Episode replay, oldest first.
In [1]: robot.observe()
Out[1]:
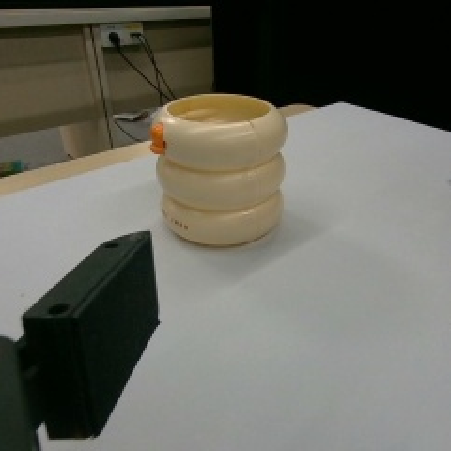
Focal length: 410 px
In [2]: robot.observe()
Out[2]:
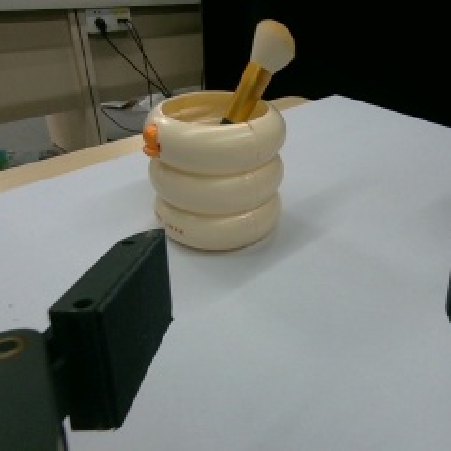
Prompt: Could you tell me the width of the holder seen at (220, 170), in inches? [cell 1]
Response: Around 3.8 inches

